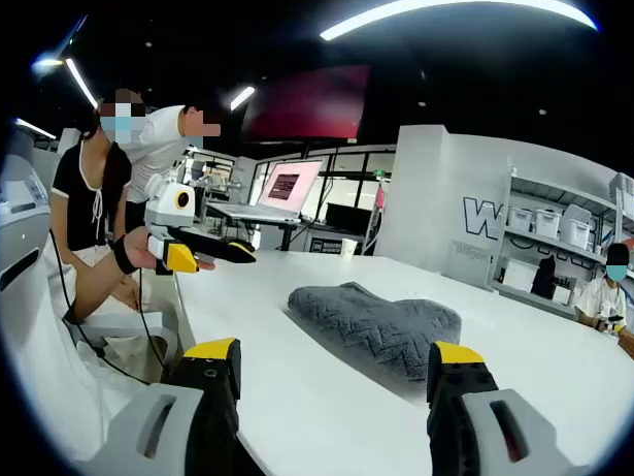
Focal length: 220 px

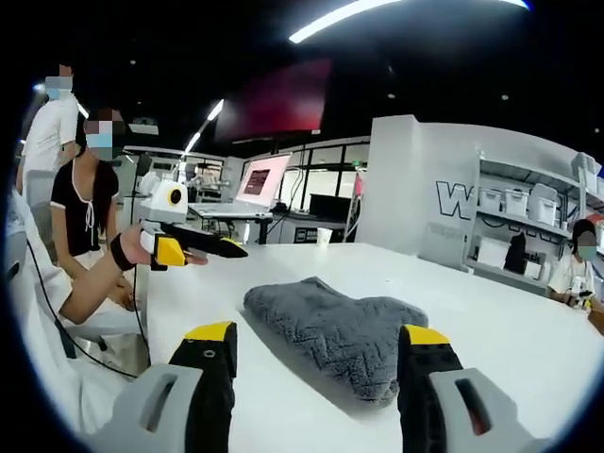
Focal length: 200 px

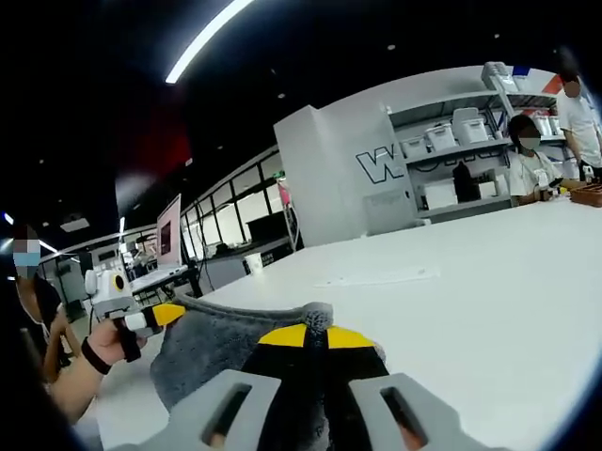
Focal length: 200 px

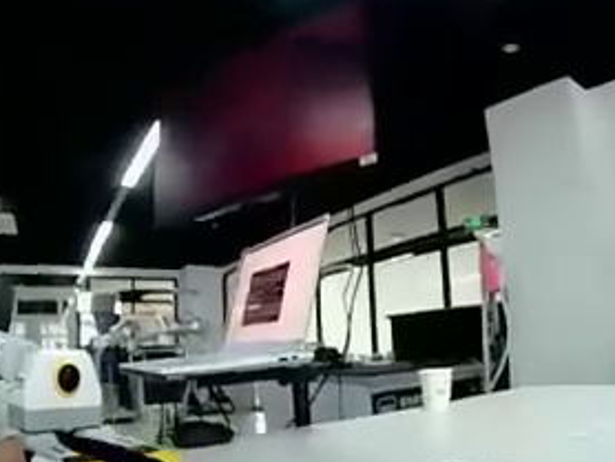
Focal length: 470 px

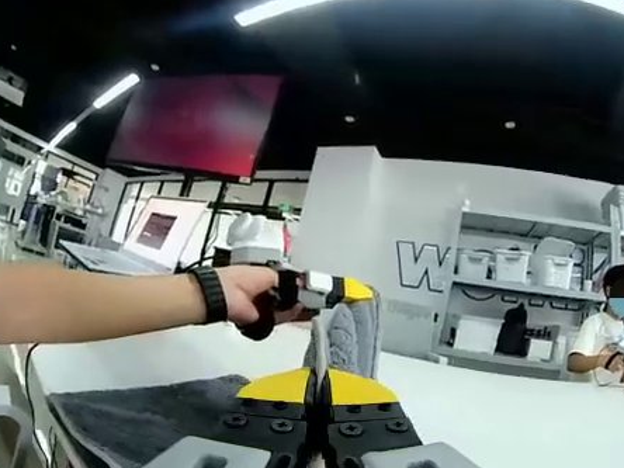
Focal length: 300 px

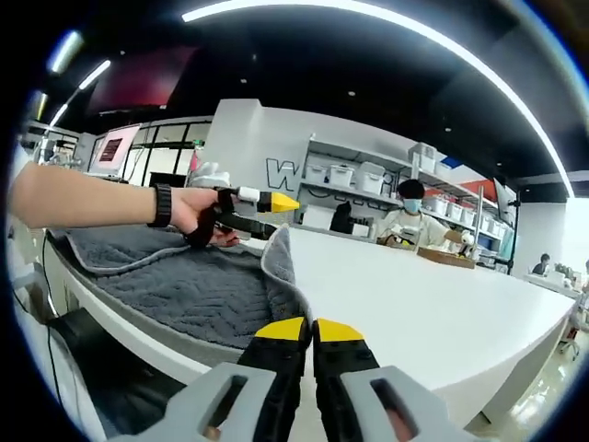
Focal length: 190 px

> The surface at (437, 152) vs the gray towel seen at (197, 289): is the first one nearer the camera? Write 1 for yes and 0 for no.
0
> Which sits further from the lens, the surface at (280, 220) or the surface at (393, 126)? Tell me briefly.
It would be the surface at (393, 126).
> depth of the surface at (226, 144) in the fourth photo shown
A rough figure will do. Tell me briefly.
Its depth is about 95 cm.
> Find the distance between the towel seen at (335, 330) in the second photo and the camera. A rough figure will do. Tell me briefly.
20 cm, roughly.
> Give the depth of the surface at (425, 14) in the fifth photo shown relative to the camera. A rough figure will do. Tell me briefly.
Approximately 159 cm.
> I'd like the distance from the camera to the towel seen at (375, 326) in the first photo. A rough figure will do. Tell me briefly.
About 24 cm from the camera.
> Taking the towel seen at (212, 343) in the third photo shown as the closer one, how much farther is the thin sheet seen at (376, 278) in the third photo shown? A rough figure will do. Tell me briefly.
Just about 28 cm.
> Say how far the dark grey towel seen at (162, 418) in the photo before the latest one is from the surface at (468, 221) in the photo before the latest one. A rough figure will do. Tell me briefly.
About 261 cm, straight-line.
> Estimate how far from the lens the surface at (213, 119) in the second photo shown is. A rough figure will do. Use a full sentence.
The camera is 347 cm from the surface at (213, 119) in the second photo shown.
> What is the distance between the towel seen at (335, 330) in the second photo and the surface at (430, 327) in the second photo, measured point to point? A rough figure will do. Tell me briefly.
approx 24 cm
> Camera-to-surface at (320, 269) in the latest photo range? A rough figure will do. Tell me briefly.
It's about 37 cm away.
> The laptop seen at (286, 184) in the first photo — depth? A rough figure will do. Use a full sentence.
The laptop seen at (286, 184) in the first photo sits about 87 cm away.
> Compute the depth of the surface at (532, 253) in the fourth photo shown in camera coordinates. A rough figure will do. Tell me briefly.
It's about 265 cm away.
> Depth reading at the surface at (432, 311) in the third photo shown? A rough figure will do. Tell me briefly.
That's 23 cm.
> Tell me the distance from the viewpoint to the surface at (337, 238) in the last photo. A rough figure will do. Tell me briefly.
Close to 106 cm.
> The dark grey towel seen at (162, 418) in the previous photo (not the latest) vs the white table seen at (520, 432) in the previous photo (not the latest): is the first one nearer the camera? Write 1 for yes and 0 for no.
1
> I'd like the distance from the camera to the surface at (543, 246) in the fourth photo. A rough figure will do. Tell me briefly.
About 260 cm.
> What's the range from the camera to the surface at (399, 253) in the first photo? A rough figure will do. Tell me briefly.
About 269 cm from the camera.
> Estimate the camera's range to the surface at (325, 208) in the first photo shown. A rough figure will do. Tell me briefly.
470 cm from the camera.
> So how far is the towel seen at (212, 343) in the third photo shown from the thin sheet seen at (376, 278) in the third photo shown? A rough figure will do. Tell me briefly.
approx 37 cm
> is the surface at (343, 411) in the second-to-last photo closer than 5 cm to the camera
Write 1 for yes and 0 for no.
0
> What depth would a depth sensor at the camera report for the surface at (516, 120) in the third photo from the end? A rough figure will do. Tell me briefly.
Approximately 289 cm.
